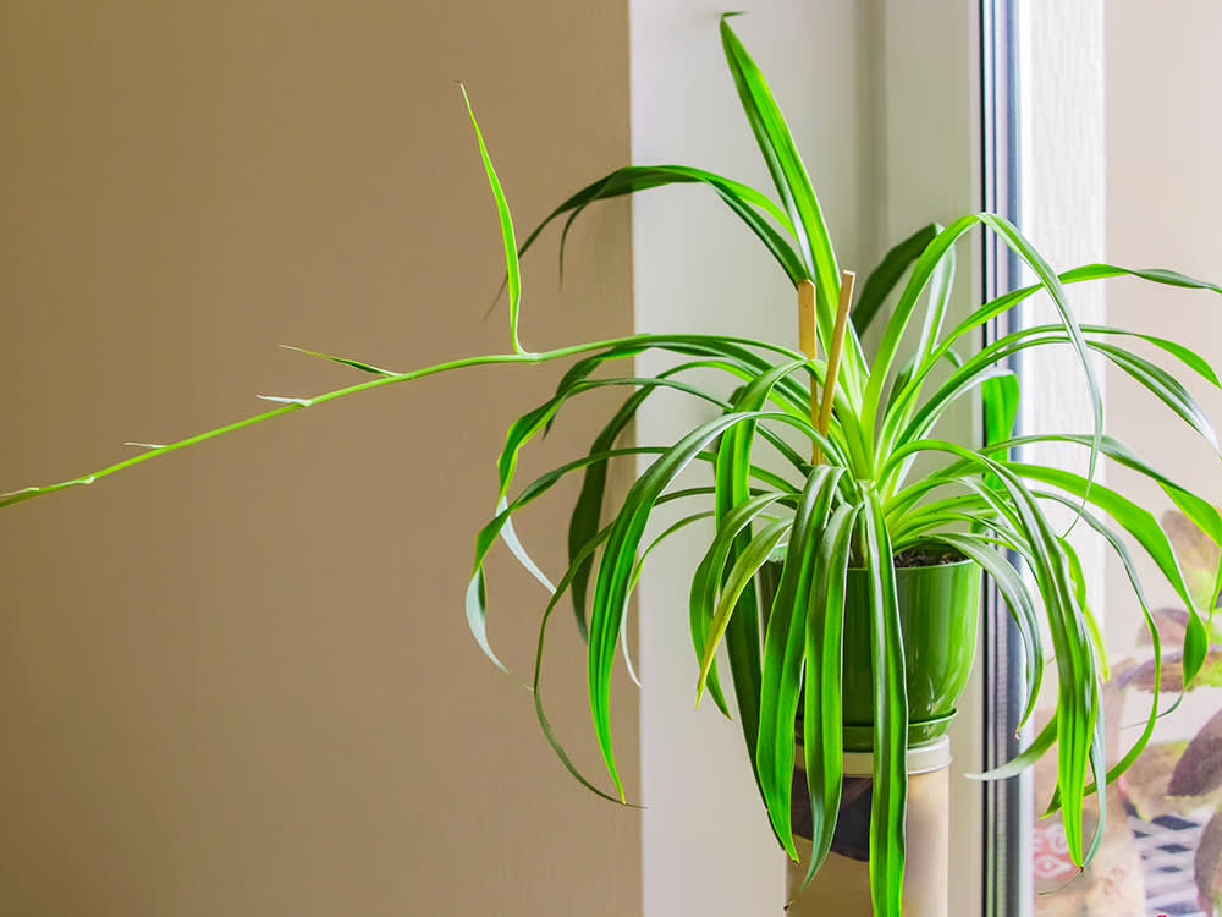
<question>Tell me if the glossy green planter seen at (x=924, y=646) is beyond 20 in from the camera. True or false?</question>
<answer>True</answer>
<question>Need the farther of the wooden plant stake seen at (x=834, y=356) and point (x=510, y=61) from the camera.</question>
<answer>Point (x=510, y=61)</answer>
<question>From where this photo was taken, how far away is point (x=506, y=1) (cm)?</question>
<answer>128.2 cm</answer>
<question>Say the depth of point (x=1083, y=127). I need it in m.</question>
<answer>1.222 m</answer>
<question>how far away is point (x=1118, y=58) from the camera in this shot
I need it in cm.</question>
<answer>119.3 cm</answer>
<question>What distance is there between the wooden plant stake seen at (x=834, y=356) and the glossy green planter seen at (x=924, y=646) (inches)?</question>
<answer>7.5 in</answer>
